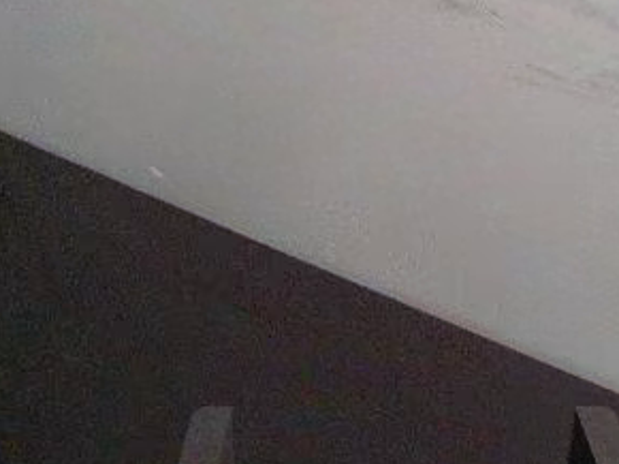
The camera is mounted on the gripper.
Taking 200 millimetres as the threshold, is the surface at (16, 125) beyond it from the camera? Yes.
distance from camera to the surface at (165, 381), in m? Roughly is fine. 0.38 metres.
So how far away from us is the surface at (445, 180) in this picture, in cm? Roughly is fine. 44 centimetres.
